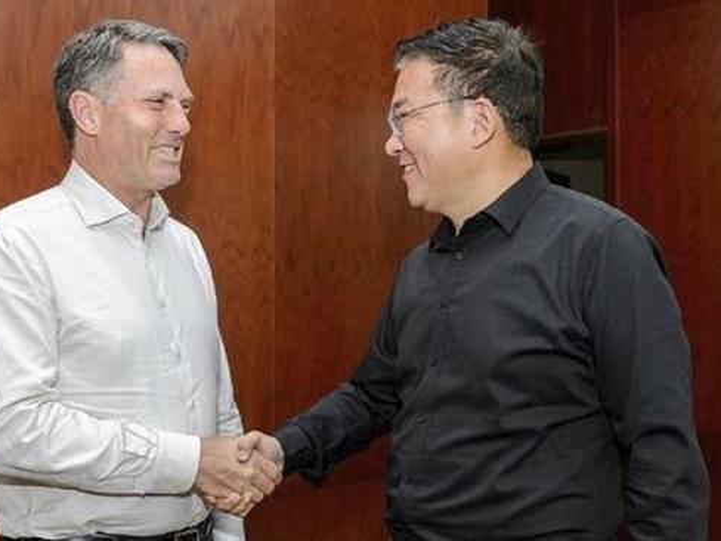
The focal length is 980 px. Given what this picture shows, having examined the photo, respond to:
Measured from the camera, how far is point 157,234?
2019 millimetres

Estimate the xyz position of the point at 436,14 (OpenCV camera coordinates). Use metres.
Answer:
(0.25, -0.86, 3.31)

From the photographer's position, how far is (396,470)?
1776 millimetres

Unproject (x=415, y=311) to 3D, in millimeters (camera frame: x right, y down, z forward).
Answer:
(101, 74, 1806)

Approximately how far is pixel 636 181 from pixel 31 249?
2.58 metres

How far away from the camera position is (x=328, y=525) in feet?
10.0

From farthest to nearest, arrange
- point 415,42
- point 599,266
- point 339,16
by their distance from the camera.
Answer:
point 339,16, point 415,42, point 599,266

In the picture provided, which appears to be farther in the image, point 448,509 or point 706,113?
point 706,113

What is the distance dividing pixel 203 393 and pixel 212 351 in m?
0.12

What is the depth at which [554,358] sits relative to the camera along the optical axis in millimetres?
1602

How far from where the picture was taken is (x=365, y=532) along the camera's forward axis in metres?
3.18

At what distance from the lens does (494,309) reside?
5.46ft

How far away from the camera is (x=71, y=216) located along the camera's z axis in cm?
184

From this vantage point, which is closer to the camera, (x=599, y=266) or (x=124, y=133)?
(x=599, y=266)

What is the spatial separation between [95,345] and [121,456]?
0.68 ft

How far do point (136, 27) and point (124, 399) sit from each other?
0.75 metres

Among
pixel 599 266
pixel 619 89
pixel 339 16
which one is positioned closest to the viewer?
pixel 599 266

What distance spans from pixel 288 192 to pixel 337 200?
7.8 inches

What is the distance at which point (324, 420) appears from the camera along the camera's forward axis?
2.05 metres

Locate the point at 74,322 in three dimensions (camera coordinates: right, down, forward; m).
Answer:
(-0.50, 0.09, 1.71)

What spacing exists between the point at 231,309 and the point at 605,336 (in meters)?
1.43

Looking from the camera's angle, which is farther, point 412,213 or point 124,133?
point 412,213

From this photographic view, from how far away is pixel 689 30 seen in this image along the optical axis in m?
3.54
